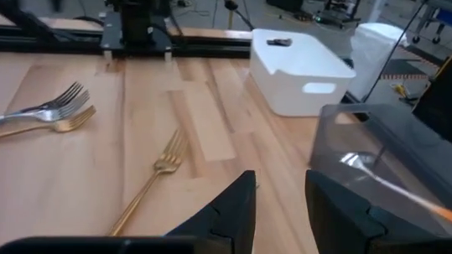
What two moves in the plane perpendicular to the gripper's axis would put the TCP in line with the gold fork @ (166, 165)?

0.119 m left, 0.091 m down

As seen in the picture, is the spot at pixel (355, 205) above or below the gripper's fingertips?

below

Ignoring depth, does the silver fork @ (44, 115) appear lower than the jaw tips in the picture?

no

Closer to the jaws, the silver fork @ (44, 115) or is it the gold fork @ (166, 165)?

the gold fork

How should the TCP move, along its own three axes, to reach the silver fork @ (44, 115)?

0.283 m left, 0.043 m down, 0.231 m forward

